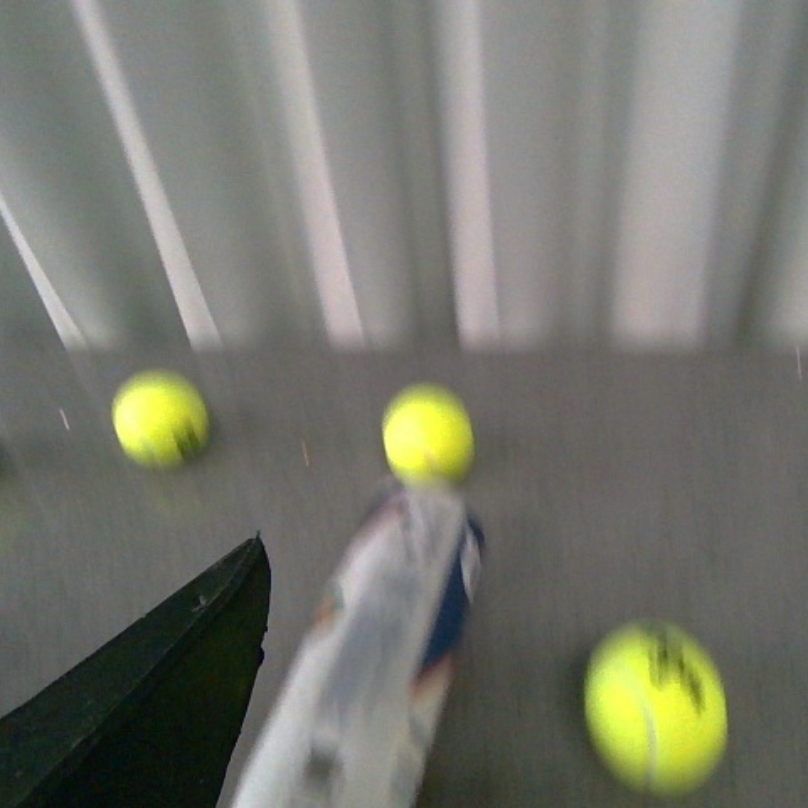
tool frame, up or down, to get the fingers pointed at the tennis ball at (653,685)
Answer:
Move down.
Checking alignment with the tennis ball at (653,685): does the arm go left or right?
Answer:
Easy: right.
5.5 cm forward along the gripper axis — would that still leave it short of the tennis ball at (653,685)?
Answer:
Yes
